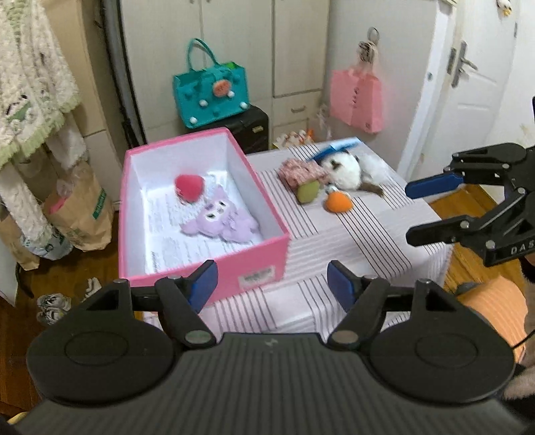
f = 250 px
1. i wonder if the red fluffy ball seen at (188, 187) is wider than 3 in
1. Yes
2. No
2.
